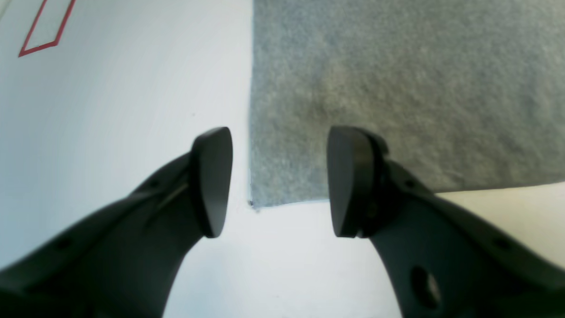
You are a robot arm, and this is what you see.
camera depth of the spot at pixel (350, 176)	86 mm
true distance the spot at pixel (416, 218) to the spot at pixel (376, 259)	123 mm
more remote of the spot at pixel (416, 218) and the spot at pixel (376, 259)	the spot at pixel (376, 259)
